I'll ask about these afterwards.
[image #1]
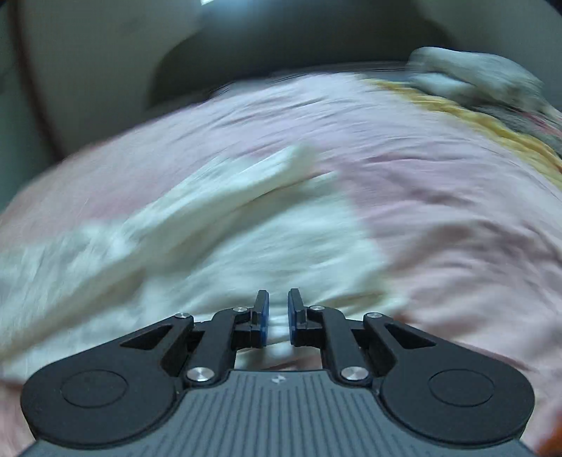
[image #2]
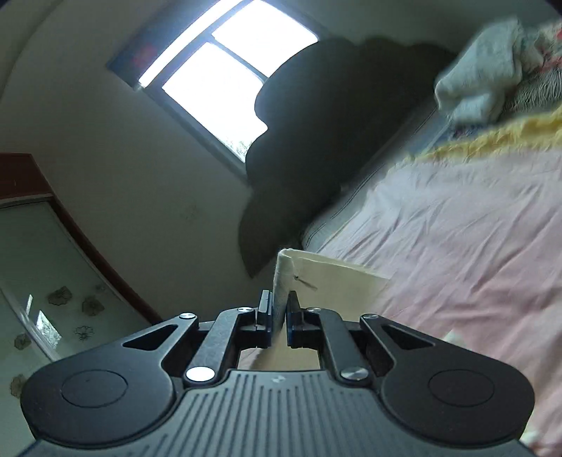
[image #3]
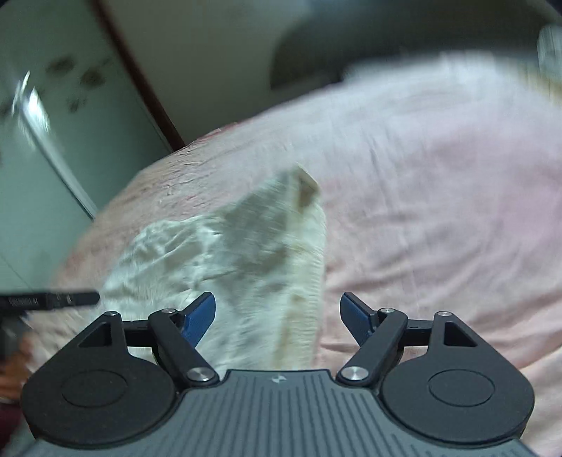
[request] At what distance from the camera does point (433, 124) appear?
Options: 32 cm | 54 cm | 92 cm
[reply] 32 cm
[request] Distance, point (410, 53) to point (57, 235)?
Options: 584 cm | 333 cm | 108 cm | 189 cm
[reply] 189 cm
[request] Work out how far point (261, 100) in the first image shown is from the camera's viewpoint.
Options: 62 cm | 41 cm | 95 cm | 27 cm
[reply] 62 cm
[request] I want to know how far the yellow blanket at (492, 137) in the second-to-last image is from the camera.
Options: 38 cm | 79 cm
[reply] 38 cm
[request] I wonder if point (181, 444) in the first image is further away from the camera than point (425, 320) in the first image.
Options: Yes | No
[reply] No
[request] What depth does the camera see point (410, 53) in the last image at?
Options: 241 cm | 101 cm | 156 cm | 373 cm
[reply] 101 cm
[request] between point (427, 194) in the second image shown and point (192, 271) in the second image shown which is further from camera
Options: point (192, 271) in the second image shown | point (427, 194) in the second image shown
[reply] point (192, 271) in the second image shown
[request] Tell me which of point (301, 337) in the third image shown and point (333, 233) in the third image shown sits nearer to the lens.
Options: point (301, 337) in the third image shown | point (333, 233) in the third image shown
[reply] point (301, 337) in the third image shown
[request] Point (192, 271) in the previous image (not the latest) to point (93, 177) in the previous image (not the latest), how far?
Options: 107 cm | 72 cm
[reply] 107 cm
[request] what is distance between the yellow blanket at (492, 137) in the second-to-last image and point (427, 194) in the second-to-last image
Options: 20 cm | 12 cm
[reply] 20 cm
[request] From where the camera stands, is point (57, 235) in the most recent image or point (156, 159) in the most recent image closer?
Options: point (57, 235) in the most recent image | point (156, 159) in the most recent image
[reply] point (57, 235) in the most recent image
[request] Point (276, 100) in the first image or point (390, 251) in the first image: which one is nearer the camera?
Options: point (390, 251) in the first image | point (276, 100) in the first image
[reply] point (390, 251) in the first image
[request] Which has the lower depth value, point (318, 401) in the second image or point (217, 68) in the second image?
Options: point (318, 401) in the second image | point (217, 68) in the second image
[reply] point (318, 401) in the second image
